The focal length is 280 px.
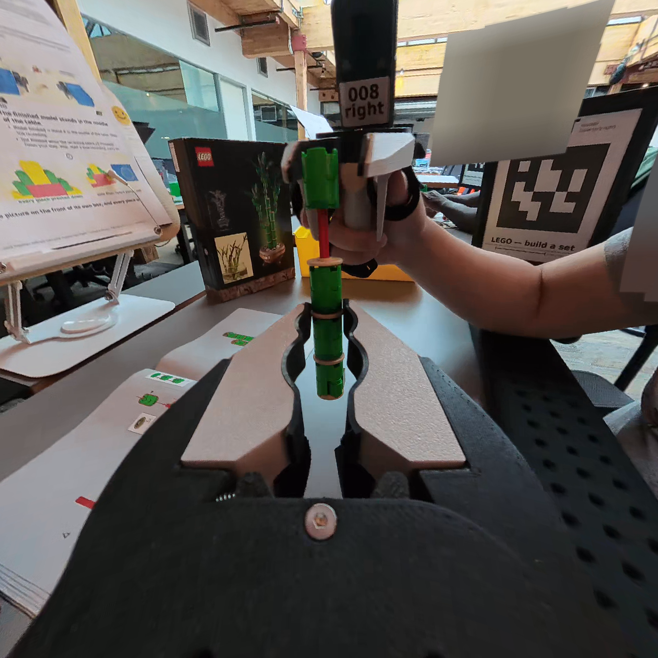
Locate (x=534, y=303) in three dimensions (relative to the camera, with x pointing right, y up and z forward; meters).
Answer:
(0.258, 0.032, 0.346)

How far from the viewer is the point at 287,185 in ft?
1.808

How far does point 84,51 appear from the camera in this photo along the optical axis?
2166 mm

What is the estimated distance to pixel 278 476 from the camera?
235 mm

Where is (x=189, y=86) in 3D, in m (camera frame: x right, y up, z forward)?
(-2.372, 4.103, 4.678)

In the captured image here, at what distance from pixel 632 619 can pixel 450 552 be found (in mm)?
208

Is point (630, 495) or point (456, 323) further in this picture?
point (456, 323)

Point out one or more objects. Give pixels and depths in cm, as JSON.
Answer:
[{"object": "green stalk", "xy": [327, 334], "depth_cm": 14.3}, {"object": "red rod", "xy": [323, 233], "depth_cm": 12.8}]

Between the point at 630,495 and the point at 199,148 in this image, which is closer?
the point at 630,495

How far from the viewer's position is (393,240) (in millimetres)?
287

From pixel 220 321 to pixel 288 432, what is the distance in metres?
0.436

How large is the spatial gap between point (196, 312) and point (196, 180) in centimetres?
21.4

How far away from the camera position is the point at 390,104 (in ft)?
0.729

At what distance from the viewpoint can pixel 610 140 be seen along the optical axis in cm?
47.2

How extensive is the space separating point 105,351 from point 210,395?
0.428 m

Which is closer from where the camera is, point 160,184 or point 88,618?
point 88,618

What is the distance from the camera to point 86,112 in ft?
1.228

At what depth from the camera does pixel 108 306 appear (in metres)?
0.495
